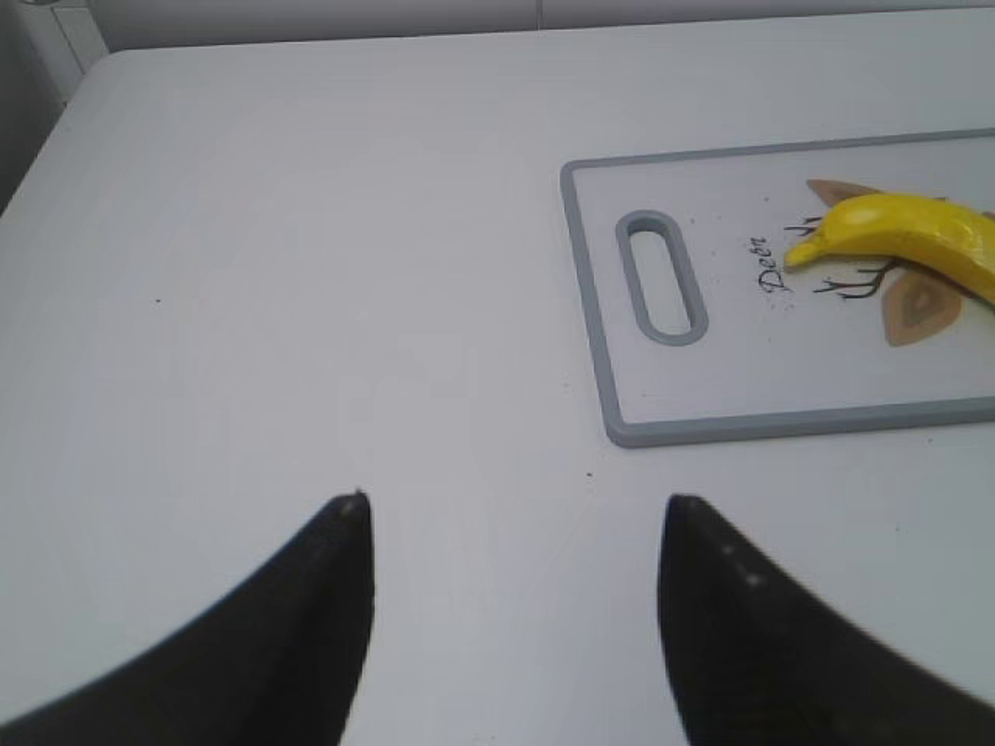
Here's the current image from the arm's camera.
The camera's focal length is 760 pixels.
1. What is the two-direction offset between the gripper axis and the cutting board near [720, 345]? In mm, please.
It's 117 mm right and 73 mm down in the gripper's frame.
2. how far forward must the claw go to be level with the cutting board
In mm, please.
297 mm or so.
